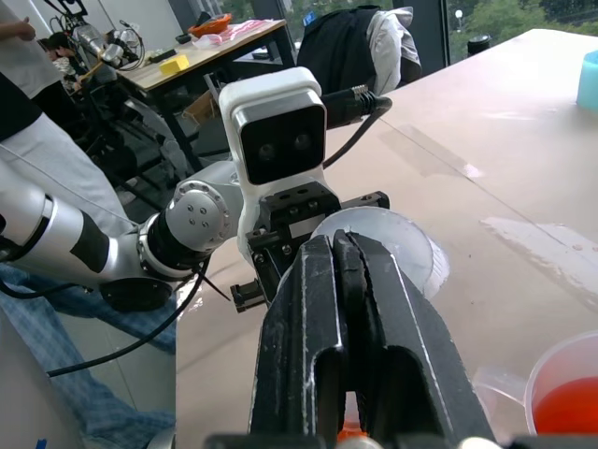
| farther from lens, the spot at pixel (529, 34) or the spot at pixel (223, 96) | The spot at pixel (529, 34) |
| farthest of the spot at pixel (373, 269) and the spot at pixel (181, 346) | The spot at pixel (181, 346) |
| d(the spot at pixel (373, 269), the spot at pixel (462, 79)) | 657 millimetres |
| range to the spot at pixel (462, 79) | 619 millimetres |
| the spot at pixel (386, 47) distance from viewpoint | 927 millimetres |
